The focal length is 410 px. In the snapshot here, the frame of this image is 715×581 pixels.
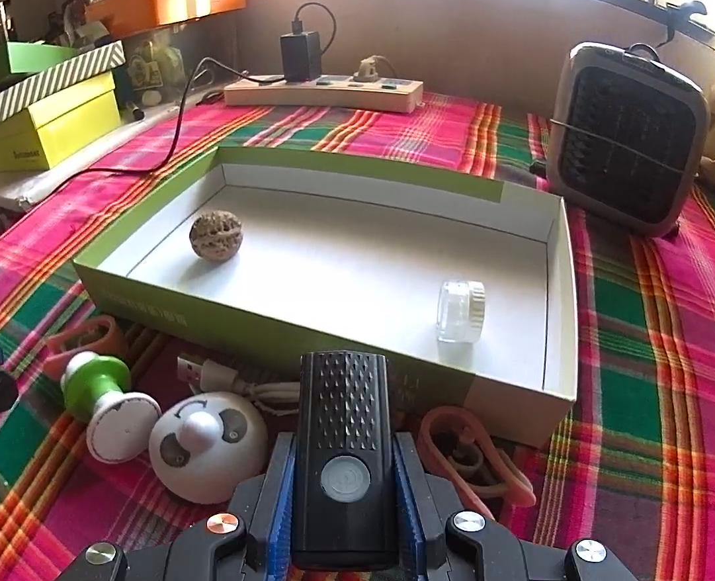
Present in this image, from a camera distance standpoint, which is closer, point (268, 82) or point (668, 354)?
point (668, 354)

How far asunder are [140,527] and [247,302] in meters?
0.12

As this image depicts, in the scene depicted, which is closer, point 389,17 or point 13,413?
point 13,413

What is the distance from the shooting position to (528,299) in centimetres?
20.3

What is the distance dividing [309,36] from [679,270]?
46.6 cm

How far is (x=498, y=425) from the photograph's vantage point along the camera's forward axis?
0.14 meters

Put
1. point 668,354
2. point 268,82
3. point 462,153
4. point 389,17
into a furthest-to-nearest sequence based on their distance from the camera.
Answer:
point 389,17 > point 268,82 > point 462,153 > point 668,354

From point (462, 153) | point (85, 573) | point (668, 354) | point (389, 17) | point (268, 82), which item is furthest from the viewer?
point (389, 17)

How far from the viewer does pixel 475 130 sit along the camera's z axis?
0.40 m

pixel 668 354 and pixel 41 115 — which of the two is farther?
pixel 41 115

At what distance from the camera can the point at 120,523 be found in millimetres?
117

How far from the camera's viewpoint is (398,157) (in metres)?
0.34

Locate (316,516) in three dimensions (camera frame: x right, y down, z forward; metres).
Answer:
(-0.010, 0.056, 0.090)

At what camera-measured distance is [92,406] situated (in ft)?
0.43

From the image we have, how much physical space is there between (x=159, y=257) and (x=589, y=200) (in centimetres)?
30.4

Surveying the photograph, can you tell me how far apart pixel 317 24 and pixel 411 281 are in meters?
0.58

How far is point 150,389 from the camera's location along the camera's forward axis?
0.16 meters

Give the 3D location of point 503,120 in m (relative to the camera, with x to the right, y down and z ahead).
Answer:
(0.176, -0.209, 0.443)

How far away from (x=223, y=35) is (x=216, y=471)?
0.72 meters

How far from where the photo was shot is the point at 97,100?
0.45 metres

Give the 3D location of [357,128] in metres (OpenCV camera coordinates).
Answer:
(0.001, -0.164, 0.390)

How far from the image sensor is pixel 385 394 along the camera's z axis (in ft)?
0.38

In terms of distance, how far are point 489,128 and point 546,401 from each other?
0.37 meters
